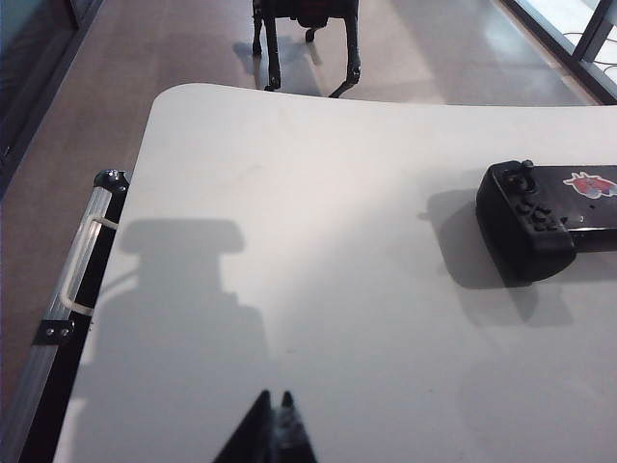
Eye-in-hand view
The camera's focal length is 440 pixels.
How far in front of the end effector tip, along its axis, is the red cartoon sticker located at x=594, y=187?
29.0 cm
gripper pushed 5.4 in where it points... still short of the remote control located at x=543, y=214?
yes
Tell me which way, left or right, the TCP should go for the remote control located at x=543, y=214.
right
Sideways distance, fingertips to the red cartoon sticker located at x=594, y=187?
right 24.7 cm
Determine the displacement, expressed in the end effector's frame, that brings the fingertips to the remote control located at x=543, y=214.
right 17.8 cm / down 7.0 cm / forward 23.4 cm
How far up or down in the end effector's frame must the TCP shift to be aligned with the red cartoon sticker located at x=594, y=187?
down 7.1 cm
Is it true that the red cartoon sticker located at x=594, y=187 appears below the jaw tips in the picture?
no
